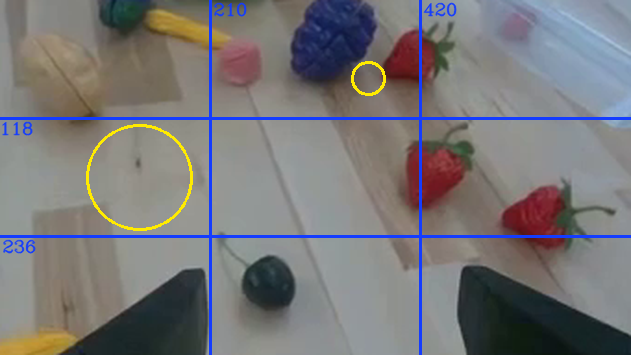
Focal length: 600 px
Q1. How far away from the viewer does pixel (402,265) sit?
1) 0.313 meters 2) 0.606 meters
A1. 1) 0.313 meters

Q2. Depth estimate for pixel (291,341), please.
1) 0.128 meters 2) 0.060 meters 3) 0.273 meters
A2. 3) 0.273 meters

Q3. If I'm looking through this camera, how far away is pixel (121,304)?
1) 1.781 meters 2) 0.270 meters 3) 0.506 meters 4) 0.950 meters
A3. 2) 0.270 meters

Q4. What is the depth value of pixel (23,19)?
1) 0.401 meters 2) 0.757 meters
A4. 1) 0.401 meters

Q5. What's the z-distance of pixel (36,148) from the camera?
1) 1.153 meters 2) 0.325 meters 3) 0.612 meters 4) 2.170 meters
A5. 2) 0.325 meters

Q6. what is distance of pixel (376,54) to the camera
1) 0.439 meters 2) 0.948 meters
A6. 1) 0.439 meters

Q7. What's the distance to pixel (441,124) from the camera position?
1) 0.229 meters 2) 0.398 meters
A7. 2) 0.398 meters

